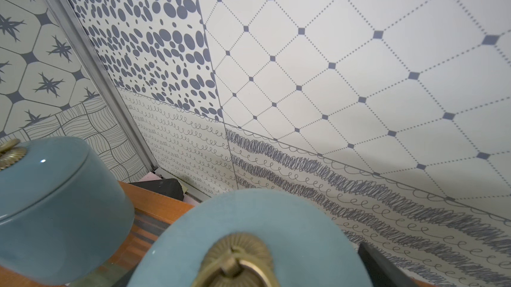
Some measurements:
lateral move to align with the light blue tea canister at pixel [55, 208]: Left by 12.2 cm.
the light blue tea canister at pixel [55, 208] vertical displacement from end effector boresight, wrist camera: Up by 0.3 cm.
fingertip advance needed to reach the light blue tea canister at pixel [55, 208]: 2.6 cm.
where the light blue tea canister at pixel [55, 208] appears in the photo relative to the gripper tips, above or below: Above.
